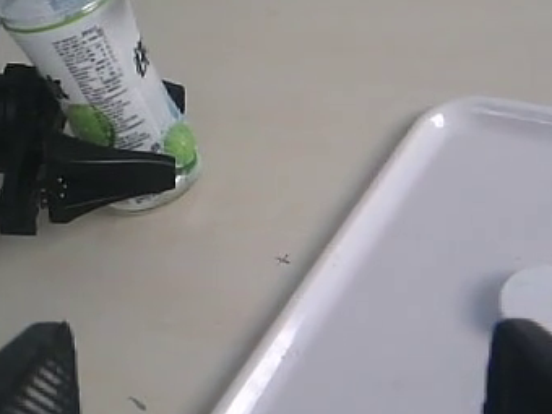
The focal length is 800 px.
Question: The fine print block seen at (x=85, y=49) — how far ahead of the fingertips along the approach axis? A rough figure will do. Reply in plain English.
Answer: About 306 millimeters, forward only.

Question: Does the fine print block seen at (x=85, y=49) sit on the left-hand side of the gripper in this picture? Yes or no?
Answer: Yes.

